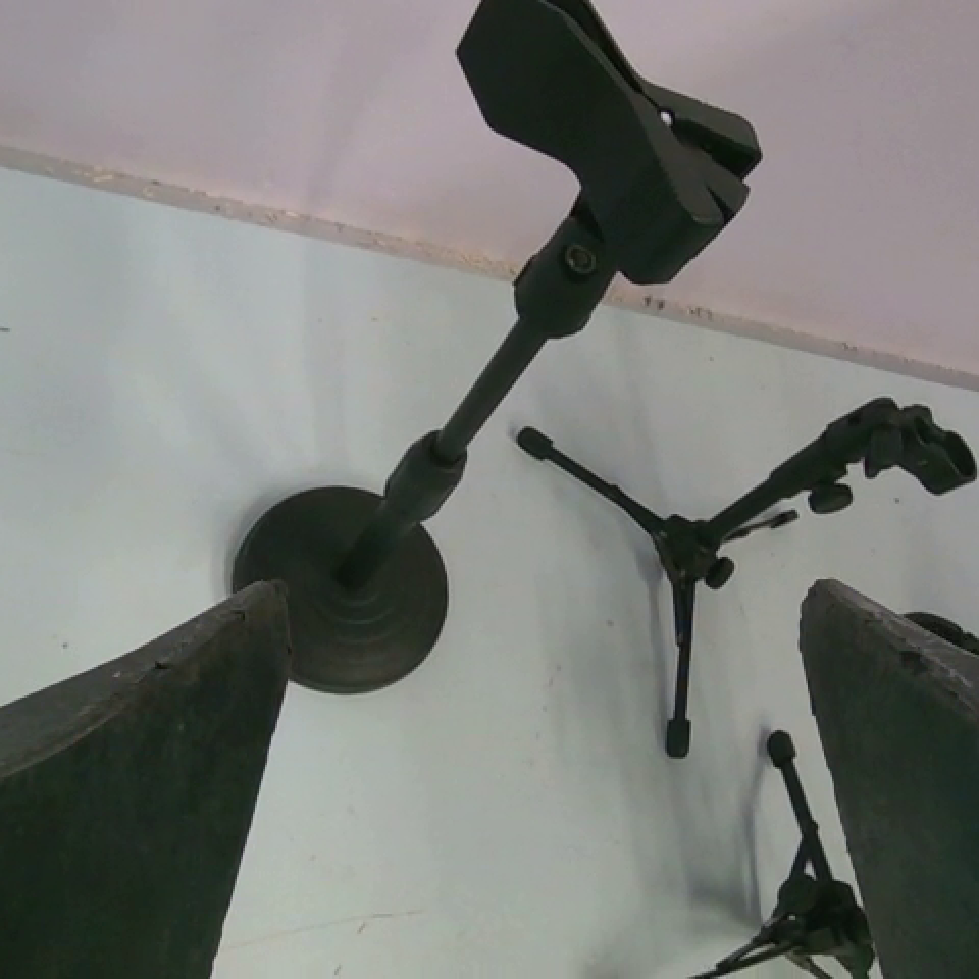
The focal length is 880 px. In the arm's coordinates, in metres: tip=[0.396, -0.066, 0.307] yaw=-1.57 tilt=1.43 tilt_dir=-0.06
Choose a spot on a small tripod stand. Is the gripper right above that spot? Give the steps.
Small tripod stand: at (886, 437)
Going straight down, the gripper lands at: (249, 857)
Error right in the image ≈ 0.233 m
Error up in the image ≈ 0.178 m
Image right, in the arm's axes = (cos(yaw), sin(yaw)) = (cos(-1.57), sin(-1.57)) = (0.001, -1.000)
Image up, in the arm's axes = (-sin(yaw), cos(yaw)) = (1.000, 0.001)
Move = error right * image right + error up * image up = 0.233 * (0.001, -1.000) + 0.178 * (1.000, 0.001) = (0.178, -0.233) m
Target = tip + move = (0.396, -0.066) + (0.178, -0.233) = (0.574, -0.299) m
Length of the move = sqrt(0.178^2 + (-0.233)^2) = 0.293 m
Lined up (within 0.02 m)? 0.293 >= 0.02, so no
